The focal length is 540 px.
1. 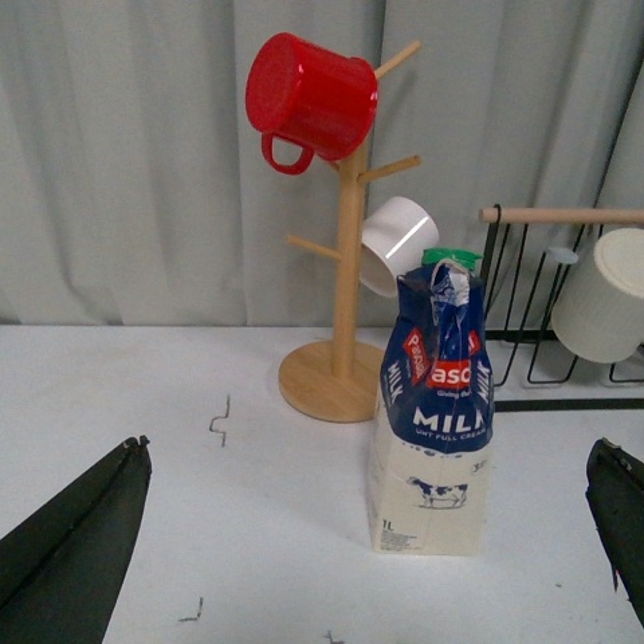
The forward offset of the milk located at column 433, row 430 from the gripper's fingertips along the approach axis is 15.1 cm.
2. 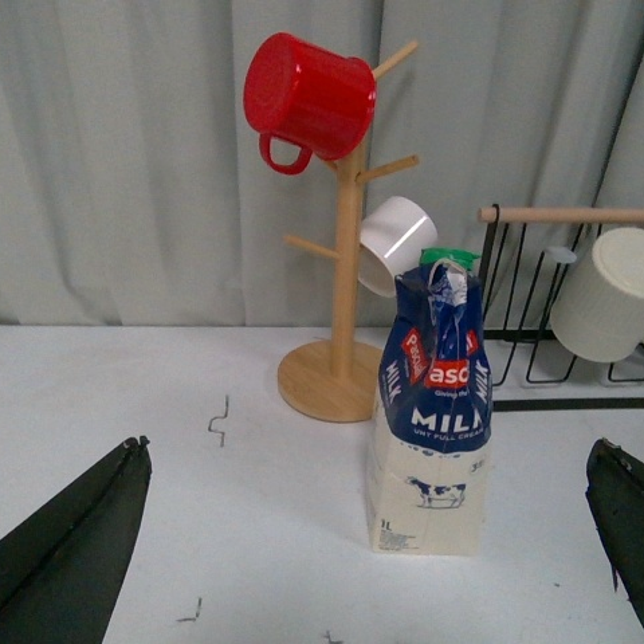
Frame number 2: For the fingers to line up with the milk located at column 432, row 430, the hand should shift 5.9 cm to the right.
